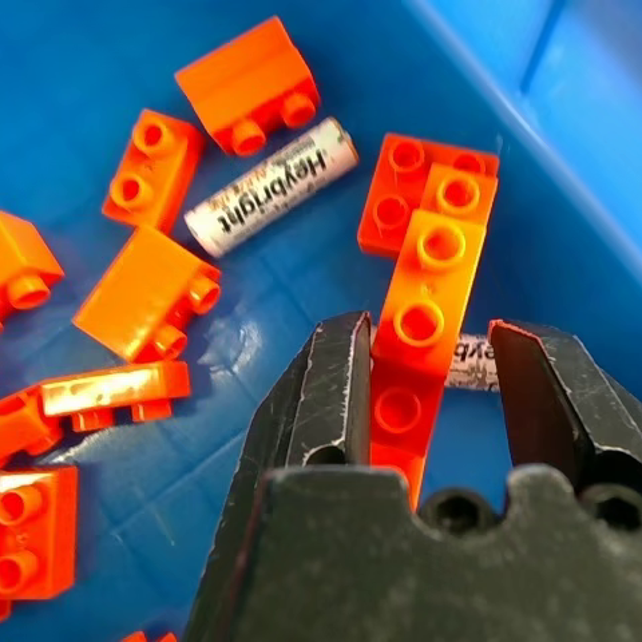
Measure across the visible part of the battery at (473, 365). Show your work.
Physical span ≈ 1.4 cm
Edge pixels: (471, 390), (476, 334)
Span in pixels = √((476 - 471)² + (390 - 334)²) = 56 px
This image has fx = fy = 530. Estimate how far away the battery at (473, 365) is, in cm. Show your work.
Distance from the camera = focal length · physical span / span in pixels = 530 · 1.4 / 56 = 13.2 cm
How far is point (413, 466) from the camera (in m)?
0.10
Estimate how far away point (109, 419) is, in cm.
13.5
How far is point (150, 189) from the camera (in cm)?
13.9
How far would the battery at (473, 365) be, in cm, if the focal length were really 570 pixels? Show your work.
Distance from the camera = focal length · physical span / span in pixels = 570 · 1.4 / 56 = 14.2 cm
